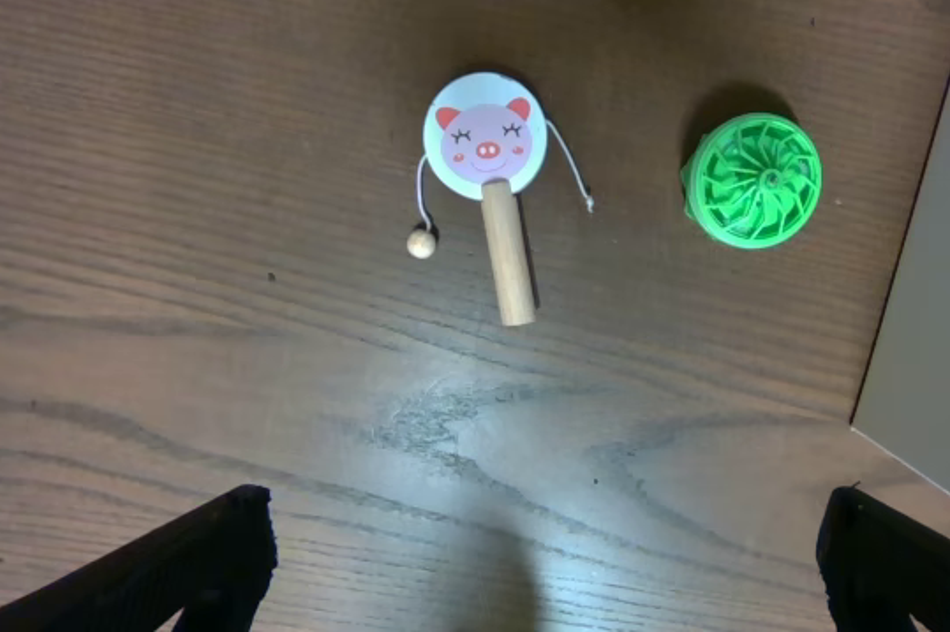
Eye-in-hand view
Question: is the gripper left of the ball?
Answer: no

Question: In the camera image, which side of the gripper is the wooden handle on: left or right?
Answer: left

Question: Quick check: is the end effector to the left of the pig-faced rattle drum?
Answer: no

Question: Vertically in the frame, which direction is the ball from the pig-faced rattle drum: down or up?
Answer: down

